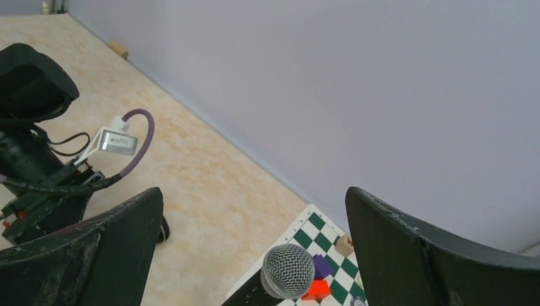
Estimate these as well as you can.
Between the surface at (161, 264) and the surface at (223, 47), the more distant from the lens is the surface at (223, 47).
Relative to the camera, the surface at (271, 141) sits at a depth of 28.6 inches.
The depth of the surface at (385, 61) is 22.1 inches.
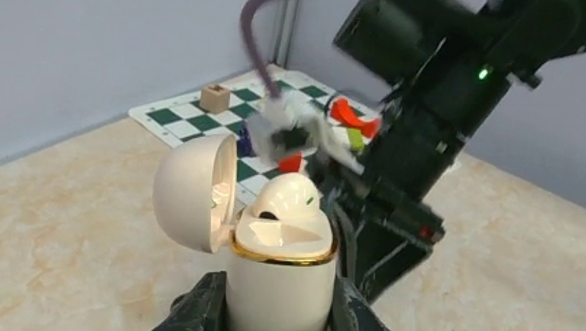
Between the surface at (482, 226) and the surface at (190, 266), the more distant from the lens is the surface at (482, 226).
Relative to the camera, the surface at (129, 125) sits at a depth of 29.9 inches.
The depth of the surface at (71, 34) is 27.1 inches.
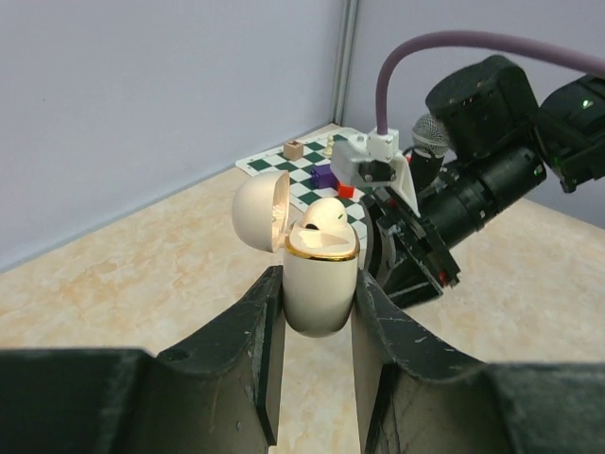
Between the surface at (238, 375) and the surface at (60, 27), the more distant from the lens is the surface at (60, 27).
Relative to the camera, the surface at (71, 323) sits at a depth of 18.8 inches.
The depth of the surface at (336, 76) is 38.7 inches.
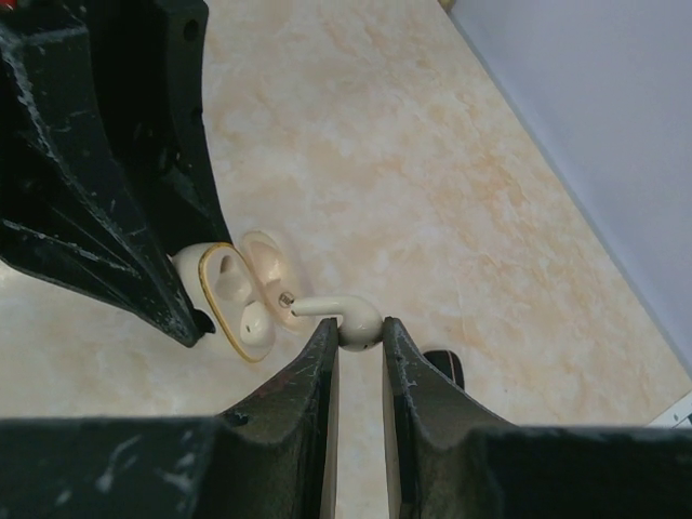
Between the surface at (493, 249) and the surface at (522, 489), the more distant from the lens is the surface at (493, 249).
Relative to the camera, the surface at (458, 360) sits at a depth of 17.3 inches.
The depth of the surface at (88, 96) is 5.5 inches.
